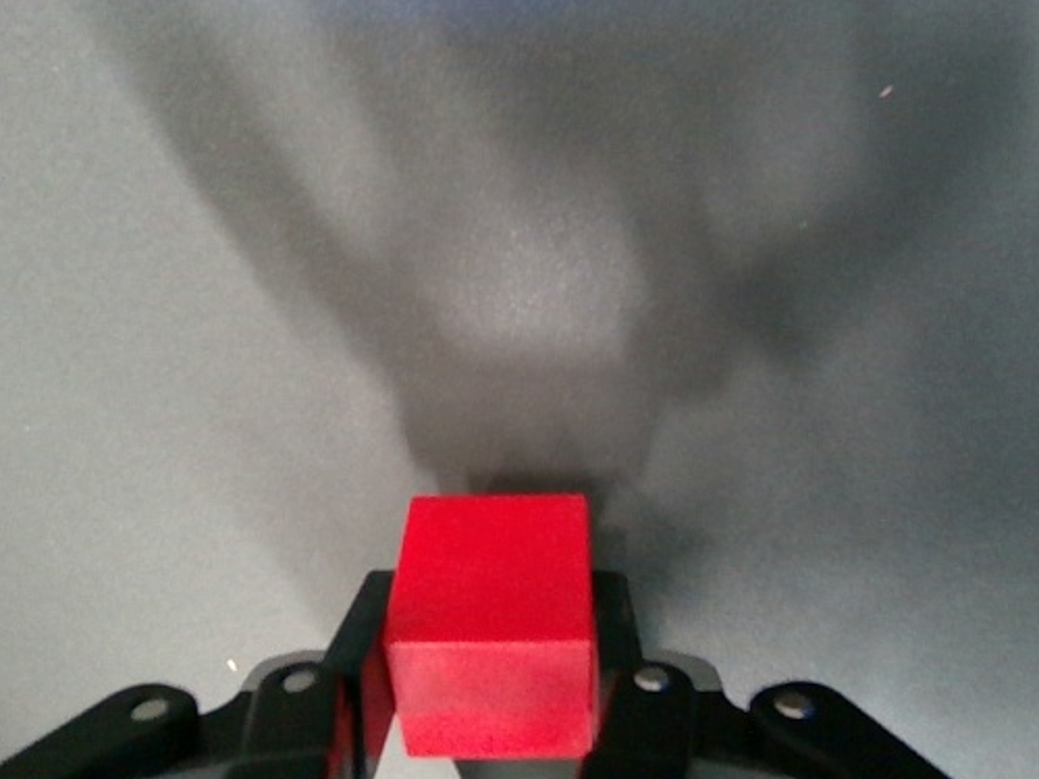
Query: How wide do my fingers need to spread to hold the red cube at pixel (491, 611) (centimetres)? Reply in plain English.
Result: The real width of the red cube at pixel (491, 611) is roughly 3.3 centimeters.
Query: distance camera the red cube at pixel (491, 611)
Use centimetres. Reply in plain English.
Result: As far as I can tell, the red cube at pixel (491, 611) is 12.9 centimeters from the camera.
